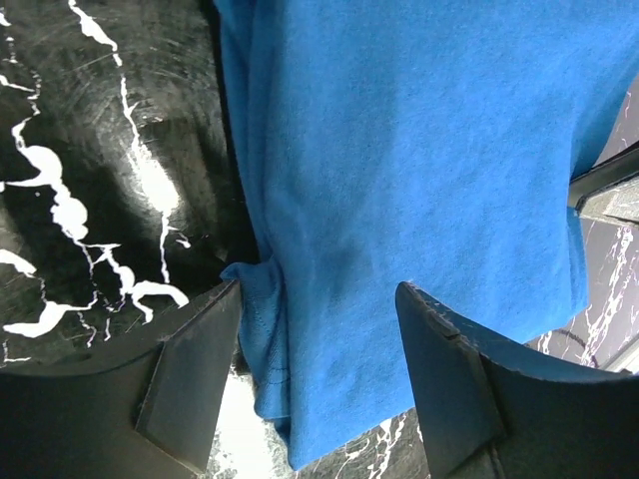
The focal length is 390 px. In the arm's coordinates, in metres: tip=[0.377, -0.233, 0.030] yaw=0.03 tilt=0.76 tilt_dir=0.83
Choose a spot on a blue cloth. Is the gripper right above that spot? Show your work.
Blue cloth: at (413, 135)
Where the gripper would land: (316, 293)
Error right in the picture ≈ 0.040 m
Error up in the picture ≈ 0.058 m
Picture right, in the arm's axes = (cos(yaw), sin(yaw)) = (cos(0.03), sin(0.03)) = (1.000, 0.030)
Picture up, in the arm's axes = (-sin(yaw), cos(yaw)) = (-0.030, 1.000)
Move = error right · picture right + error up · picture up = 0.040 · (1.000, 0.030) + 0.058 · (-0.030, 1.000) = (0.038, 0.059) m
Goal = tip + move = (0.377, -0.233) + (0.038, 0.059) = (0.415, -0.174) m
Distance to move = √(0.038² + 0.059²) = 0.070 m
Lined up (within 0.02 m)? 0.070 ≥ 0.02, so no
